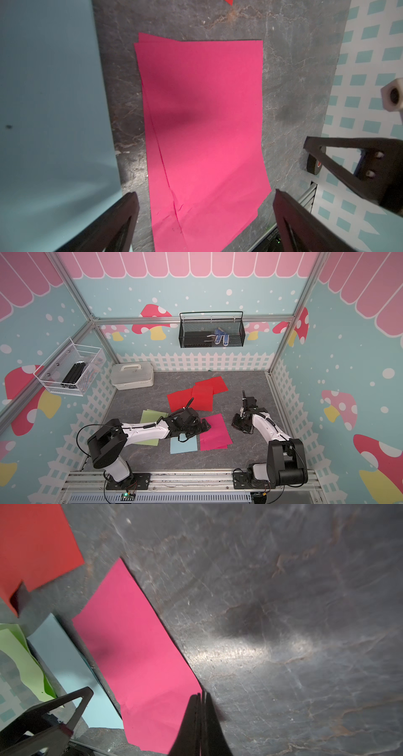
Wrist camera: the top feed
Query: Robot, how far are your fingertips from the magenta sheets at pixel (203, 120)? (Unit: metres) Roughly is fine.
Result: 0.07
